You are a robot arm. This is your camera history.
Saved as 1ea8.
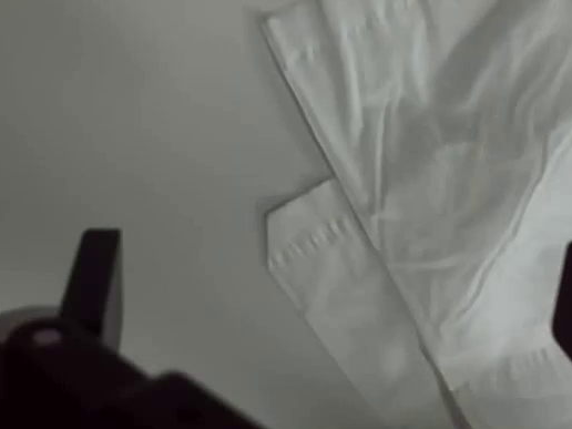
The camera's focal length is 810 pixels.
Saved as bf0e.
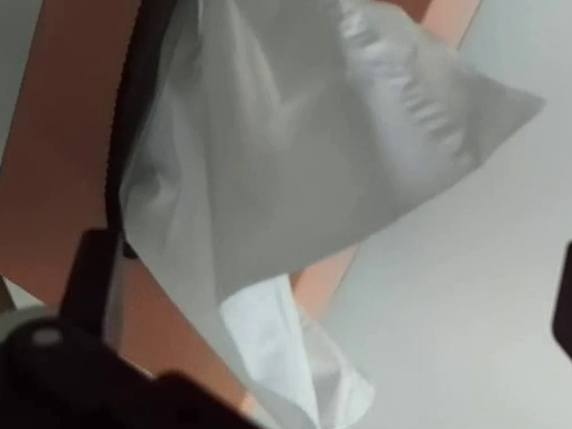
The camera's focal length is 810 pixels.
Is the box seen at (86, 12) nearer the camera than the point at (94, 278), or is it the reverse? The point at (94, 278)
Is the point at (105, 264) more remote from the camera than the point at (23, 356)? Yes
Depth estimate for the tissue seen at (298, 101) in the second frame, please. 18.2 cm
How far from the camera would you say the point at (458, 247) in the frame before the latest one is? 34.0 cm
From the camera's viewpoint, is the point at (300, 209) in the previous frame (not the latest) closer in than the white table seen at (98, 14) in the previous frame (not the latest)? No
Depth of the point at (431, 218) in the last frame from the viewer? 35.9 cm
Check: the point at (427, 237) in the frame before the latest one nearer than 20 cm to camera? No
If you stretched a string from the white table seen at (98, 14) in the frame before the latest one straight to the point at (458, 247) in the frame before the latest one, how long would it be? 17.0 cm
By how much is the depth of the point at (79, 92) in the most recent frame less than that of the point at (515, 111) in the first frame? 5.7 cm
